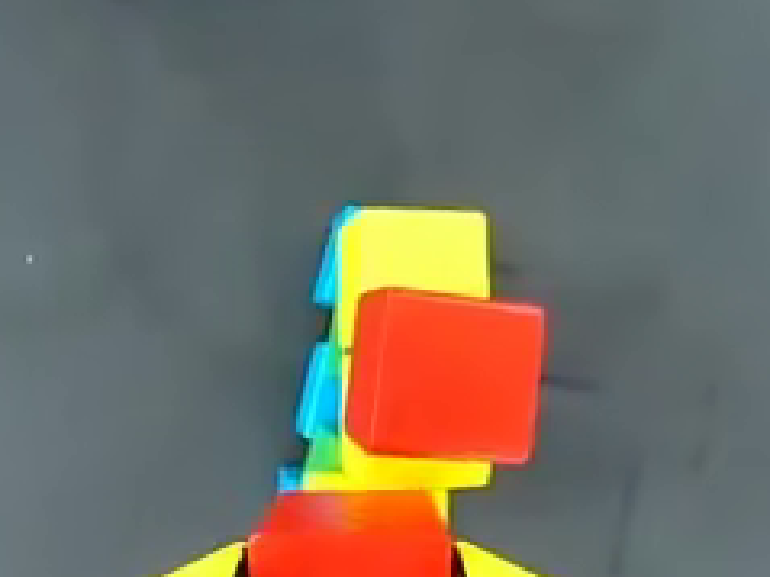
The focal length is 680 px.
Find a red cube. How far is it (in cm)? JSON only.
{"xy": [442, 378], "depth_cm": 11.7}
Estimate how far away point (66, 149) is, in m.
0.218
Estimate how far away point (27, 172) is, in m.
0.214
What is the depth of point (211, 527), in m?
0.218
